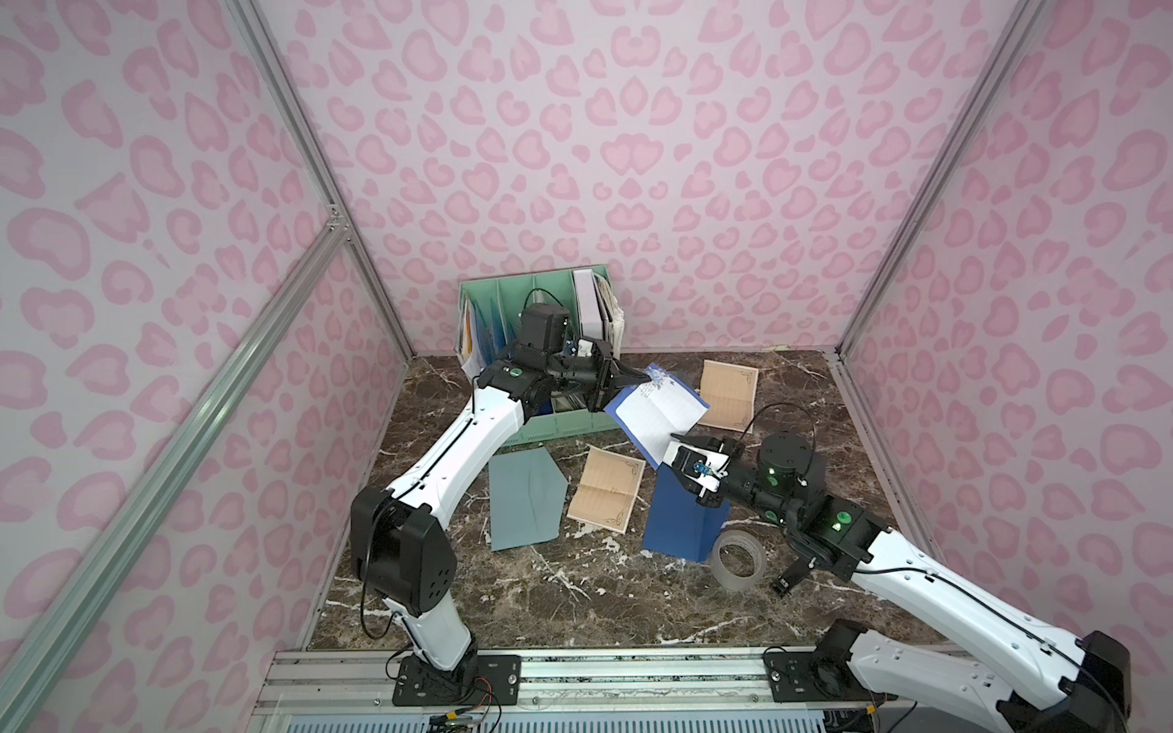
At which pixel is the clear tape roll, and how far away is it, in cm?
(737, 560), 87.9 cm
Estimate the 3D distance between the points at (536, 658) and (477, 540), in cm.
24.5
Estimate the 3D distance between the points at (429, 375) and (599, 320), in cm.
52.8
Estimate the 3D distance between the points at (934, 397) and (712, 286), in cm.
53.2
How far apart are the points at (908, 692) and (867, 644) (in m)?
0.081
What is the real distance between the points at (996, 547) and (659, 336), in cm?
81.6
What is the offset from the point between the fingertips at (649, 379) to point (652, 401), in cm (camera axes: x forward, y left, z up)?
-1.7, -0.2, -3.4
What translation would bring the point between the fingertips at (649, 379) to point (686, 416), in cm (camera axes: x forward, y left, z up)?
0.0, -6.0, -6.0
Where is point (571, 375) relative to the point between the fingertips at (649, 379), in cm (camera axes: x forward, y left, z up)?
-7.0, 12.2, 0.4
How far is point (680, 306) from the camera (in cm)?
116.6
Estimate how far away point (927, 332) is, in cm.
97.3
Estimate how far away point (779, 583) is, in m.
0.824
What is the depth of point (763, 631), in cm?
79.7
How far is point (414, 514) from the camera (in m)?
0.456
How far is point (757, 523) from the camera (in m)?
0.927
